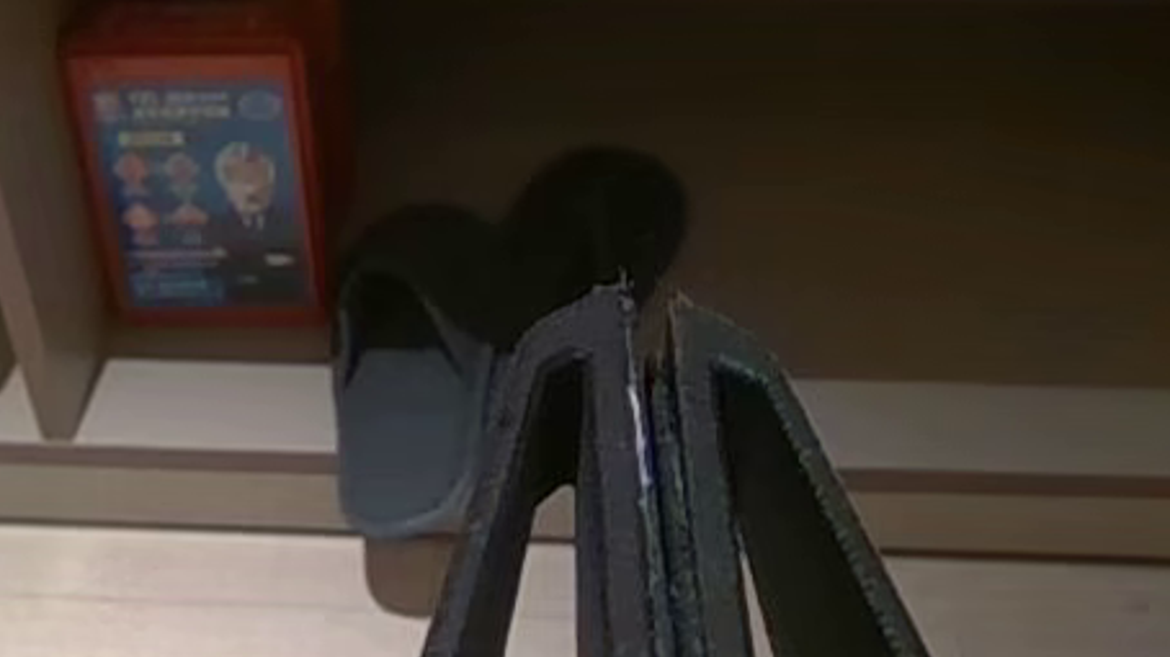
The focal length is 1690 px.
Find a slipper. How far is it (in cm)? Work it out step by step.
Pixel: (599, 212)
Edge pixels: (506, 241), (687, 212)
Apparent span = sqrt((687 - 506)^2 + (241 - 212)^2) = 183 px
Real span: about 12.6 cm
Distance = focal length * real span / apparent span = 1690 * 12.6 / 183 = 116.4 cm
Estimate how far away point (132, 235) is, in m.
1.026
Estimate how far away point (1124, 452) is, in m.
0.974
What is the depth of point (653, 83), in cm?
123.8
